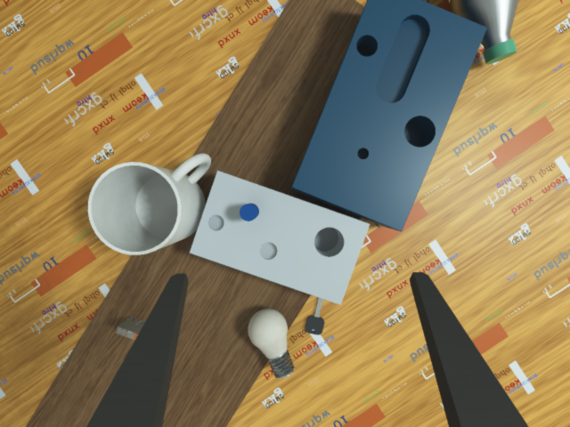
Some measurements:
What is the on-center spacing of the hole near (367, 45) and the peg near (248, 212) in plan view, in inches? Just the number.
8
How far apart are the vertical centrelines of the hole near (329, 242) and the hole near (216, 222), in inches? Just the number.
5
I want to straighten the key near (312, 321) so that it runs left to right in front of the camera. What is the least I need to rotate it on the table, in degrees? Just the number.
77
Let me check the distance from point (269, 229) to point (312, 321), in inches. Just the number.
5
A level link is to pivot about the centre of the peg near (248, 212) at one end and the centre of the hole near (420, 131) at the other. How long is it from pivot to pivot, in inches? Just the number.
7
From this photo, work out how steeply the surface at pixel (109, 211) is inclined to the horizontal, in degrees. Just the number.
90
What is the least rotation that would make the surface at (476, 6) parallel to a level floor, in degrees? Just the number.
57
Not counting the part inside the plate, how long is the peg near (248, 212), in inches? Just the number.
1
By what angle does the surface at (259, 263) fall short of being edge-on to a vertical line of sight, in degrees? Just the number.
89
